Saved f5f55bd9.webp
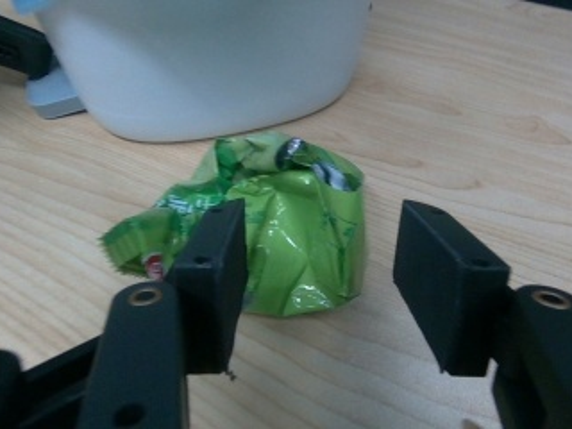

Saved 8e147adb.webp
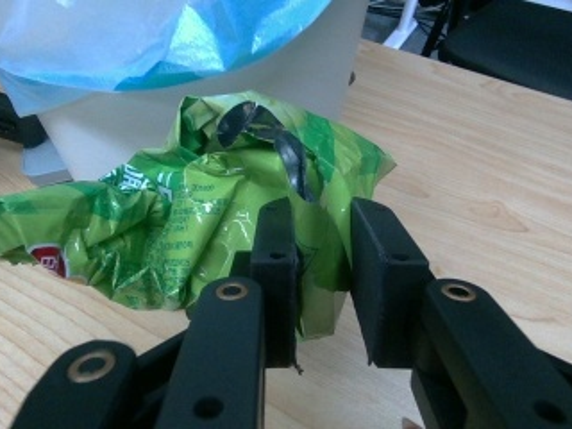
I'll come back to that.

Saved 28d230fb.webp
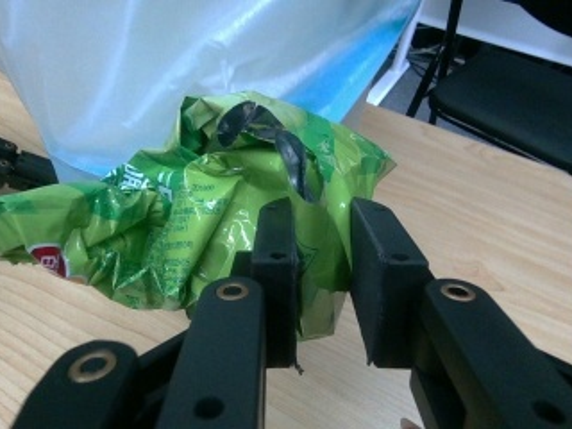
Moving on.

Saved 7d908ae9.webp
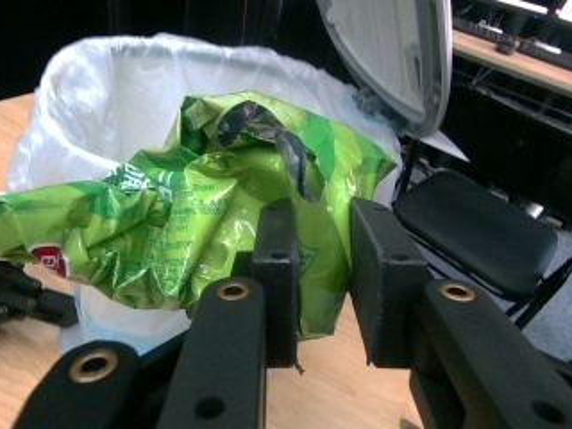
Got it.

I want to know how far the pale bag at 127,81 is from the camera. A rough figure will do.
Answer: 29 centimeters
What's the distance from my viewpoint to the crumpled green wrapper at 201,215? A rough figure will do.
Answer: 10 centimeters
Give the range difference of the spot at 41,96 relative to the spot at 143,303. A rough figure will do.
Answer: 9 centimeters
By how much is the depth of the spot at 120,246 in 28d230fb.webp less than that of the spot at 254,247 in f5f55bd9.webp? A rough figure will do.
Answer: 3 centimeters
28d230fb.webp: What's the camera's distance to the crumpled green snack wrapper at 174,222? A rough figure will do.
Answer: 10 centimeters
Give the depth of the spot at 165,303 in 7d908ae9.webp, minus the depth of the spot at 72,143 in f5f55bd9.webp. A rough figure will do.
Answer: -13 centimeters
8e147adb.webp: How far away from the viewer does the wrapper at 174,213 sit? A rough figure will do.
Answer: 10 centimeters
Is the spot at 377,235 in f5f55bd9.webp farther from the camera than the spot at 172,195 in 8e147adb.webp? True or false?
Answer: true
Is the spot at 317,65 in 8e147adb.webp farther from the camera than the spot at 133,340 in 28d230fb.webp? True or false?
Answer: false
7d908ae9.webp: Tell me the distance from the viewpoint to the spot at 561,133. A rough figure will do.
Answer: 63 centimeters
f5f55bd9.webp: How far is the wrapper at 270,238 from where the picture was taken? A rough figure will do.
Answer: 13 centimeters
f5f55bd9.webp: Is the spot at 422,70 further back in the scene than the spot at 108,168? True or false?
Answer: true
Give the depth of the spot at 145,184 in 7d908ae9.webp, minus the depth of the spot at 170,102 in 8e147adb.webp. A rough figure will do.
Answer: -7 centimeters
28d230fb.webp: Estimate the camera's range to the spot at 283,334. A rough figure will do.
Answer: 8 centimeters
